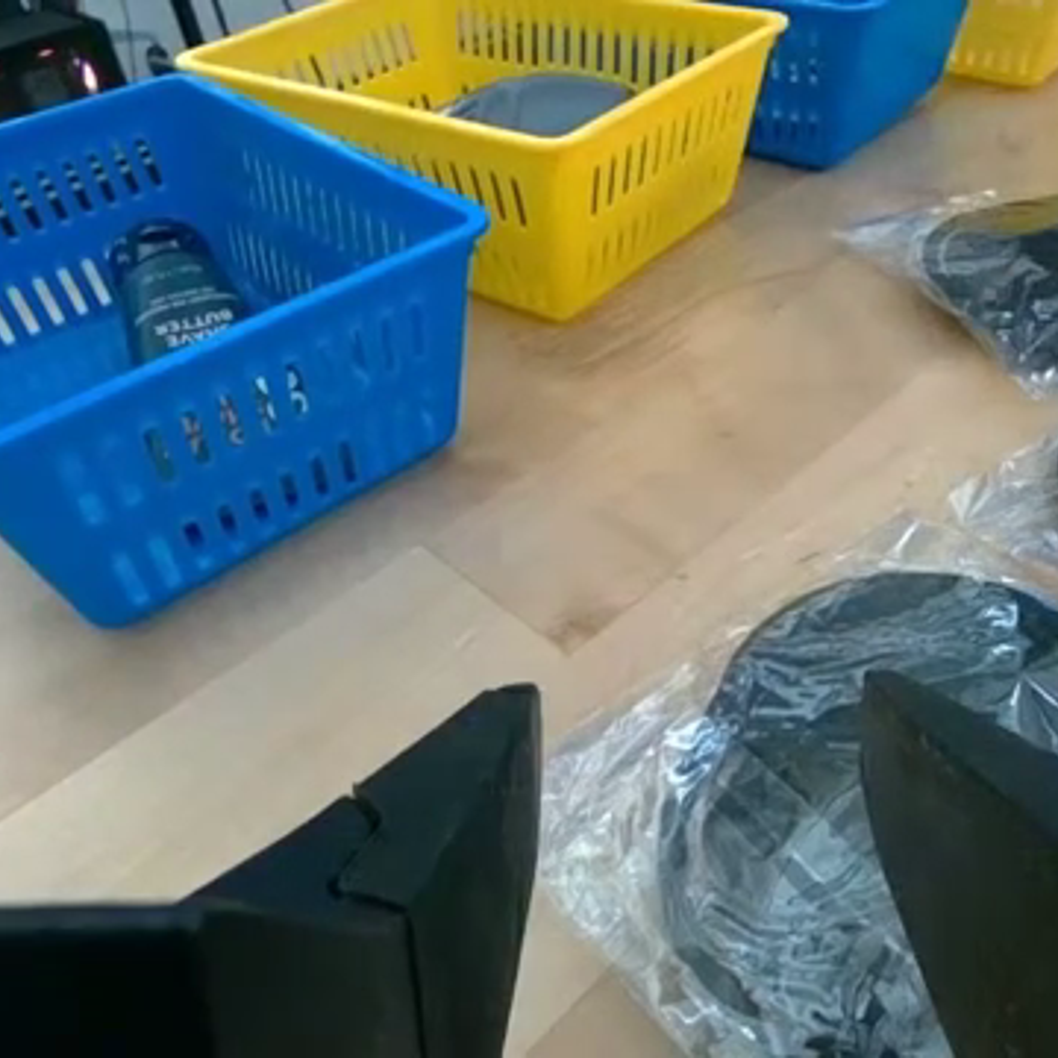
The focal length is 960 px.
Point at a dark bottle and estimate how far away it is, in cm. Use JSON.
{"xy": [174, 286], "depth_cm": 24.8}
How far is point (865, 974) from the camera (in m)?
0.13
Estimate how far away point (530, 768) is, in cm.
9.3
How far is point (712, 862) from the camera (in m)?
0.14
